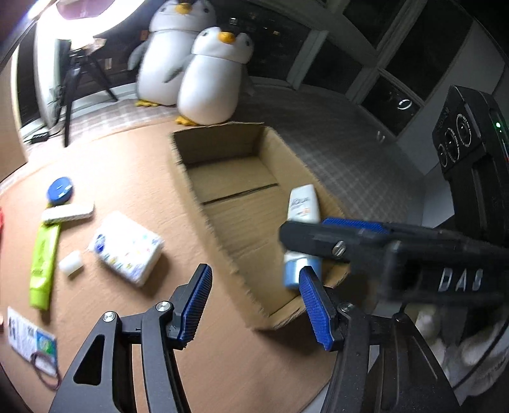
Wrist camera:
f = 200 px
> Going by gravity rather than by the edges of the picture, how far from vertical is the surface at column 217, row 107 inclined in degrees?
2
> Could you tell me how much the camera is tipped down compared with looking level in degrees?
49
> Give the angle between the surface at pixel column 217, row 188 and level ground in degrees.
2
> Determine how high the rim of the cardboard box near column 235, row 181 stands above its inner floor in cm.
6.1
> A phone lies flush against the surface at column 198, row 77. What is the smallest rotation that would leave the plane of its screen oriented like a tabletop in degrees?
78
